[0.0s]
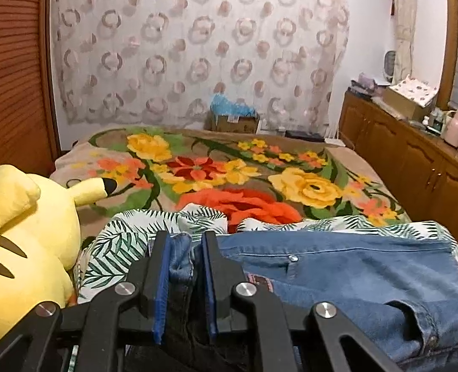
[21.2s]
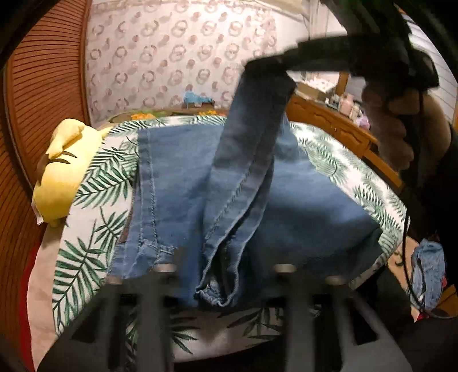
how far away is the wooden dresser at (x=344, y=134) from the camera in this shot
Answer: 1.28 meters
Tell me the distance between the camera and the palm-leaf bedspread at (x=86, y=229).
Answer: 0.15 meters
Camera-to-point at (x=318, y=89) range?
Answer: 1.51 meters
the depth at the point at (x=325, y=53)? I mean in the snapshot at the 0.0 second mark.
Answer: 1.83 meters
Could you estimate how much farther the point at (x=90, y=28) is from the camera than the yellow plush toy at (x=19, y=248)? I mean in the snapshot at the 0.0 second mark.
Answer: 1.09 meters
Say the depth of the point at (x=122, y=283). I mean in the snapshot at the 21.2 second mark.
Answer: 0.06 meters
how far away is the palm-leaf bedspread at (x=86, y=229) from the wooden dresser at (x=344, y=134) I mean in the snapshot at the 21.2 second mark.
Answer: 1.77 meters
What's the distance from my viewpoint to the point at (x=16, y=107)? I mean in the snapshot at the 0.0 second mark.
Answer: 0.59 meters
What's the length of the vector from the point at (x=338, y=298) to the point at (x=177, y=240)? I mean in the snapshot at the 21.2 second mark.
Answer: 0.12 meters
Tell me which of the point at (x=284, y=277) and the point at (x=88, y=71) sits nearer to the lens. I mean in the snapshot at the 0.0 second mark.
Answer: the point at (x=284, y=277)
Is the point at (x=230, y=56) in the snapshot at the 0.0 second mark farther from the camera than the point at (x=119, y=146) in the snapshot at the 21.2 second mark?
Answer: yes
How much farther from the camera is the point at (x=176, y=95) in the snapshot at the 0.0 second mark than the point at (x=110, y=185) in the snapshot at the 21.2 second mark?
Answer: 1.63 meters
